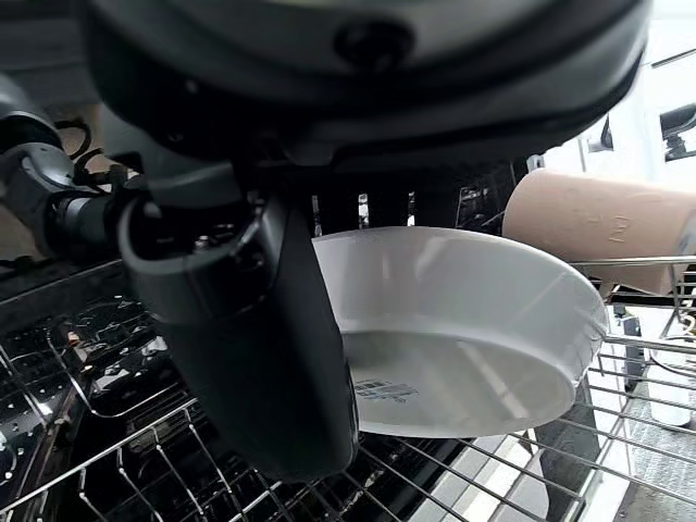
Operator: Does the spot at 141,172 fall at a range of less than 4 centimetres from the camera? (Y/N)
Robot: N
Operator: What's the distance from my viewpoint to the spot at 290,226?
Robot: about 6.1 centimetres
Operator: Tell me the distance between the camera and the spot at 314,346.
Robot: about 7.0 centimetres
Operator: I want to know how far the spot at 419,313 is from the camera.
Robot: about 9.5 centimetres
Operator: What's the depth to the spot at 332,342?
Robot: about 7.6 centimetres
